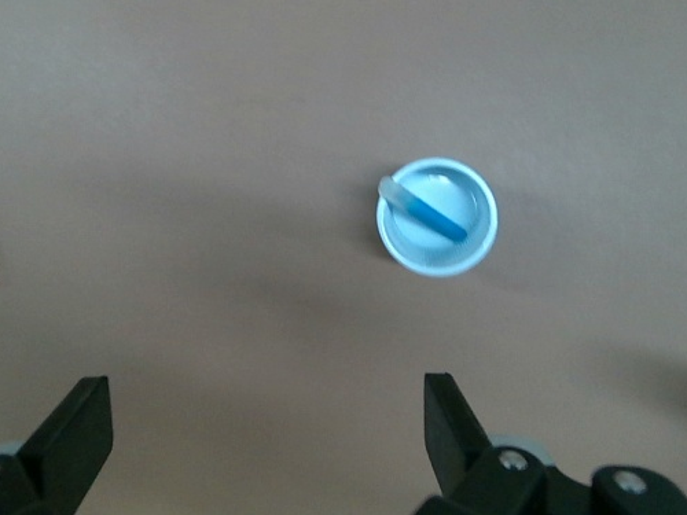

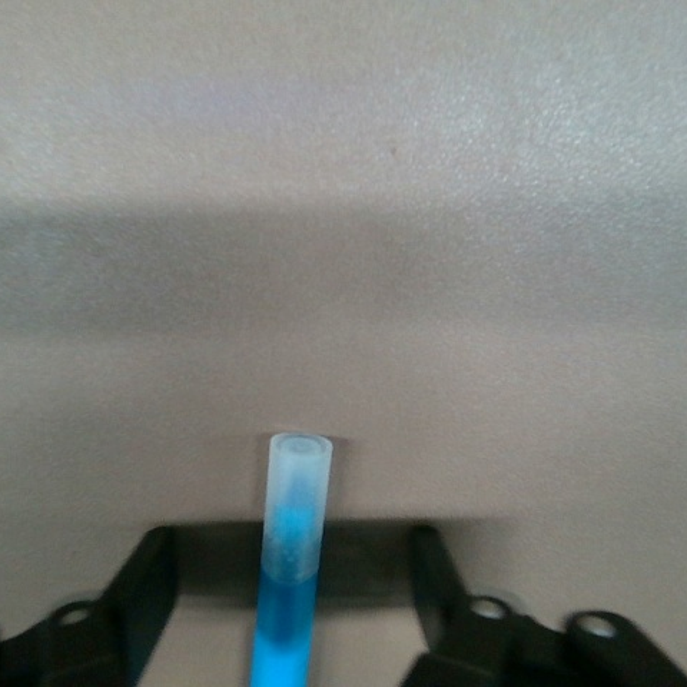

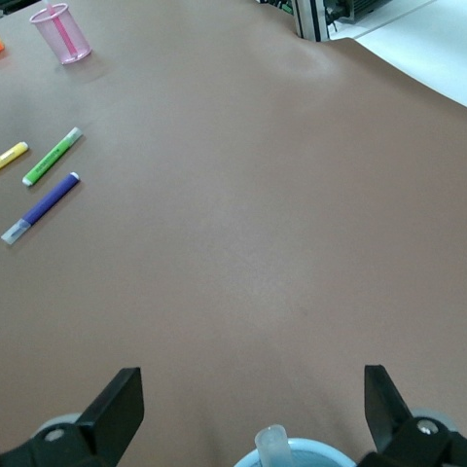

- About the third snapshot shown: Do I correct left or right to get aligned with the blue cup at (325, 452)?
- Right
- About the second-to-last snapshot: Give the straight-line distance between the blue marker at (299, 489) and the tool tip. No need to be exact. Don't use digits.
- Four centimetres
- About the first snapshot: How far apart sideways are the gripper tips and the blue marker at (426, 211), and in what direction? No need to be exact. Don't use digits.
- Right: eleven centimetres
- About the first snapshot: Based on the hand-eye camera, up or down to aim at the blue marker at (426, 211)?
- Up
